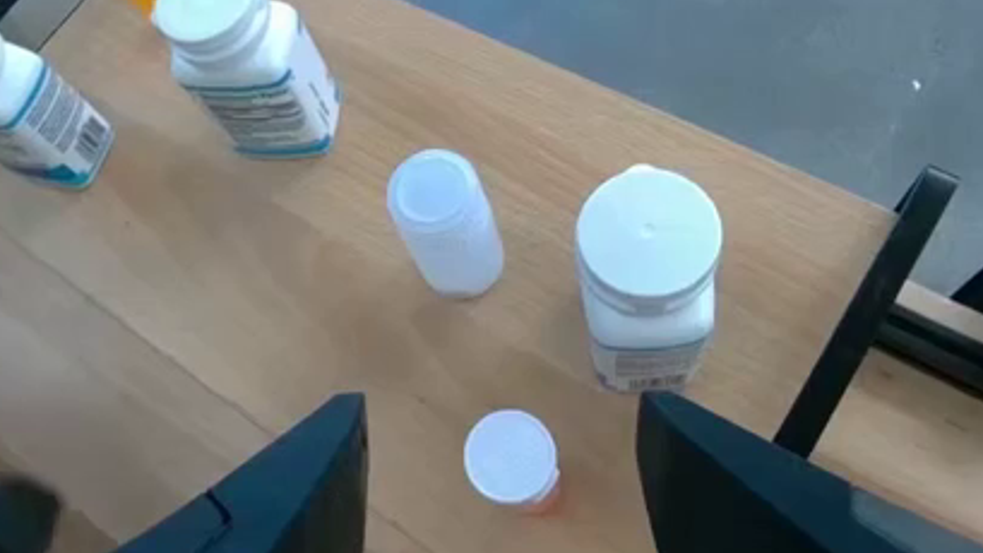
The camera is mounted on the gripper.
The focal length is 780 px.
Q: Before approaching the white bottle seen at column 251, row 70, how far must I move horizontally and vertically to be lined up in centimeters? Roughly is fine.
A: The move is 8 cm left and 3 cm up.
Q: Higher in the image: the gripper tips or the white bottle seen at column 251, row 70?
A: In the image, the white bottle seen at column 251, row 70 appears higher than the gripper tips.
